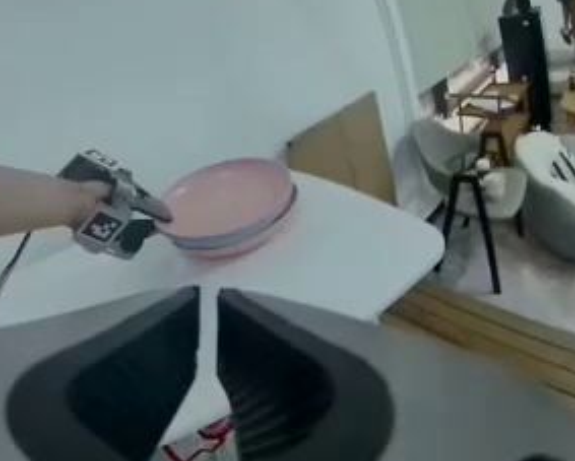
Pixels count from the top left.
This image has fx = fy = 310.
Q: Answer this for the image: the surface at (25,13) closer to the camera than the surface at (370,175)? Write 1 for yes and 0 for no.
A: 1
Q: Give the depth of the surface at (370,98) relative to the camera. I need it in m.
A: 1.32 m
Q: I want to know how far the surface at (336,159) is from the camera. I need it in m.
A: 1.26 m
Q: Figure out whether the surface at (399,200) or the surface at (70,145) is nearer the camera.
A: the surface at (70,145)
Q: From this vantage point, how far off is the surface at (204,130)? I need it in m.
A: 0.90 m
